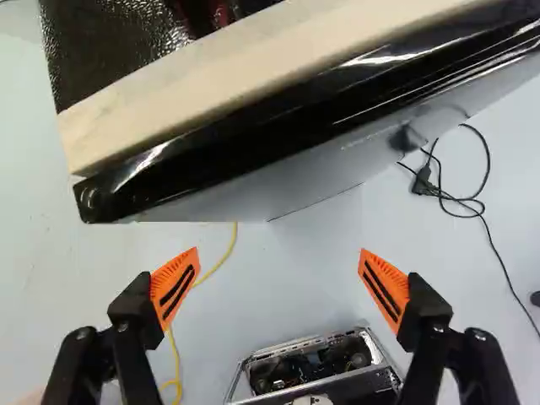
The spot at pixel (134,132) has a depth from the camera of 14.1 cm.
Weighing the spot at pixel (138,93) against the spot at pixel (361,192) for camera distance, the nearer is the spot at pixel (138,93).
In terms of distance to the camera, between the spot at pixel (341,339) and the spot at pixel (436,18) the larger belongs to the spot at pixel (341,339).
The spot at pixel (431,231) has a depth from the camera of 87.1 cm.
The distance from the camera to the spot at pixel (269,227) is 93.8 cm.
